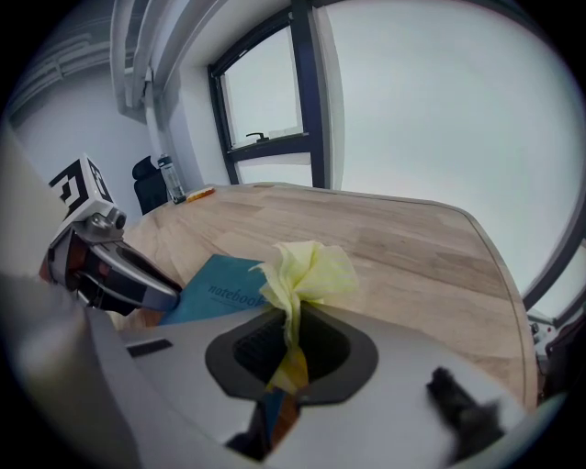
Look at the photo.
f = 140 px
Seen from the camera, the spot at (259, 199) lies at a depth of 0.398 m.
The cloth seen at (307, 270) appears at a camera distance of 0.106 m.
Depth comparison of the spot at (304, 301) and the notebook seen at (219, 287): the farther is the notebook seen at (219, 287).
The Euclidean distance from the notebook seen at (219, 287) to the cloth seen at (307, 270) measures 0.102 m.
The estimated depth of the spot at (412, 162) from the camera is 0.466 m.
